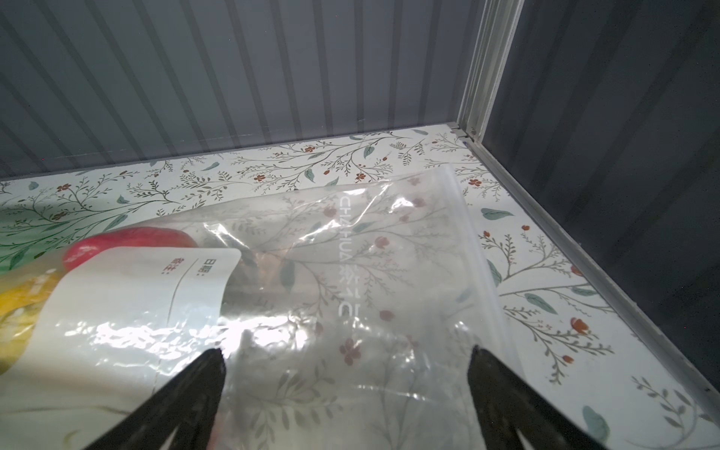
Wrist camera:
Looking at the image, is the zipper at (x=471, y=240) situated on the gripper's left or right?
Options: left | right
right
What depth would a depth sensor at the camera report for the zipper at (x=471, y=240)?
Options: 25.5 cm | 15.9 cm | 40.7 cm | 10.0 cm
25.5 cm
